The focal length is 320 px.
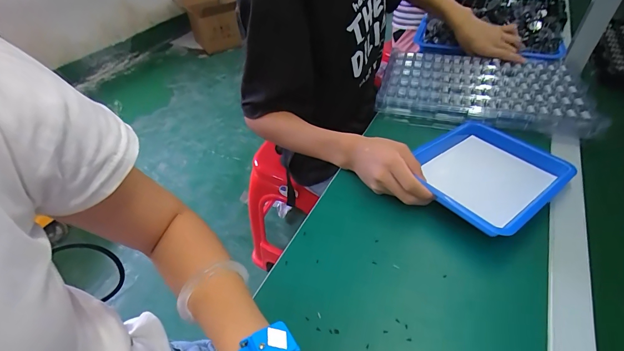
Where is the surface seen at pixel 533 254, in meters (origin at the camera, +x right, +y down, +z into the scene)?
(0.265, 0.095, 0.388)

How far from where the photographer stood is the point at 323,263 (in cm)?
40.9

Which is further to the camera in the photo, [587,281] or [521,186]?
[521,186]

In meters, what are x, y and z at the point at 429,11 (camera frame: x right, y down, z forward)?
(0.304, -0.422, 0.833)

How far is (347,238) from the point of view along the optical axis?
430mm

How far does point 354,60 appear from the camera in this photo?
574 millimetres

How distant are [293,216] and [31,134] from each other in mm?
1214

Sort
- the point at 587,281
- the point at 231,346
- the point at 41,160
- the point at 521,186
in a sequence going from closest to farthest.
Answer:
the point at 41,160 → the point at 231,346 → the point at 587,281 → the point at 521,186

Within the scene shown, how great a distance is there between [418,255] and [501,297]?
0.094 metres

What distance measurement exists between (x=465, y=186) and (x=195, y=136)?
4.793ft

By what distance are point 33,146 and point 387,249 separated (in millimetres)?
361

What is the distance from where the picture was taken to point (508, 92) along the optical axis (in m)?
0.596

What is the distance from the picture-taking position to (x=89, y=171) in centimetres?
21.3

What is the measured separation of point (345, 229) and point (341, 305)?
0.104 metres

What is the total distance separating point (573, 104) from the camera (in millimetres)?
555

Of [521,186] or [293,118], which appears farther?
[293,118]

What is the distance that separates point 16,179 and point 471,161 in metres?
0.542

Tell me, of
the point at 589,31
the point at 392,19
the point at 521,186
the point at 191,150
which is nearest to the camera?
the point at 521,186

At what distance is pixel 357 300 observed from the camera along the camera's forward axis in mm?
370

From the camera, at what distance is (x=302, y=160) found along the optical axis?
70.9cm

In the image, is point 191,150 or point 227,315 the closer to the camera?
point 227,315

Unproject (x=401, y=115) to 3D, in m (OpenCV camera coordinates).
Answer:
(0.166, -0.112, 0.601)

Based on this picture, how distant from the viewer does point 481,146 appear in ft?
1.738
